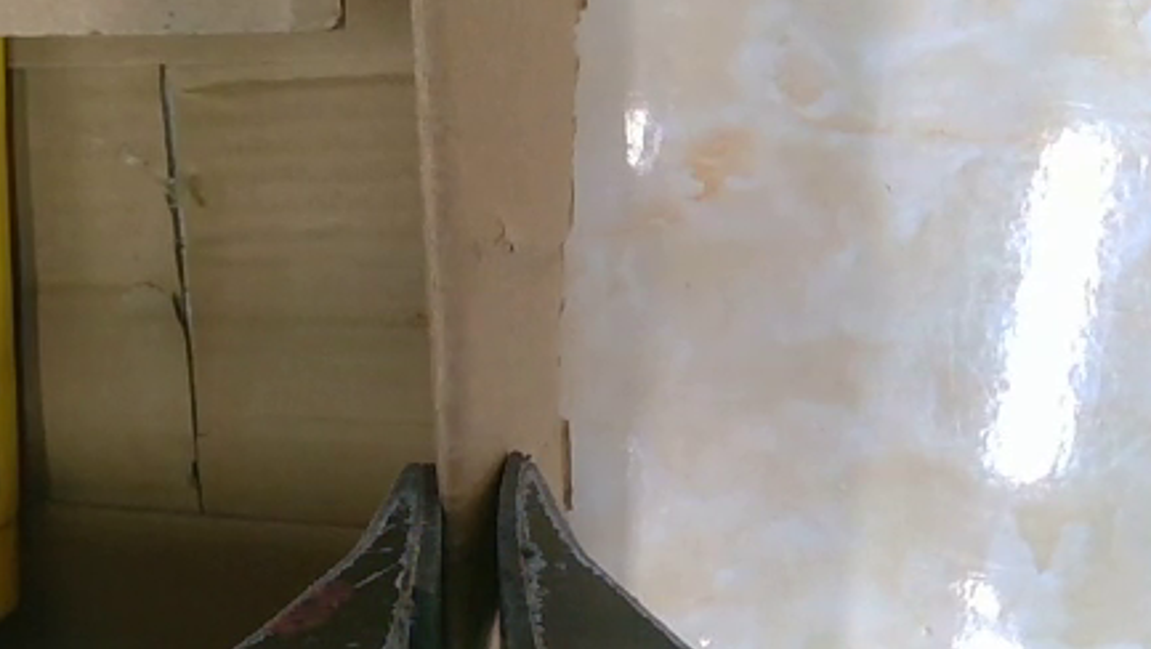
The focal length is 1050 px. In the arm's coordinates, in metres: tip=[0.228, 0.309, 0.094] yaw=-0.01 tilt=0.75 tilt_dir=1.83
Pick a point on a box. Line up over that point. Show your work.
Box: at (349, 195)
Where the gripper would land: (540, 415)
Error right in the image ≈ -0.048 m
Error up in the image ≈ 0.040 m
Image right, in the arm's axes = (cos(yaw), sin(yaw)) = (cos(-0.01), sin(-0.01)) = (1.000, -0.010)
Image up, in the arm's axes = (-sin(yaw), cos(yaw)) = (0.010, 1.000)
Move = error right × image right + error up × image up = -0.048 × (1.000, -0.010) + 0.040 × (0.010, 1.000) = (-0.048, 0.040) m
New position = tip + move = (0.228, 0.309) + (-0.048, 0.040) = (0.180, 0.349) m
Distance to move = √((-0.048)² + 0.040²) = 0.062 m
Lined up before the move (within 0.02 m)? 0.062 ≥ 0.02, so no
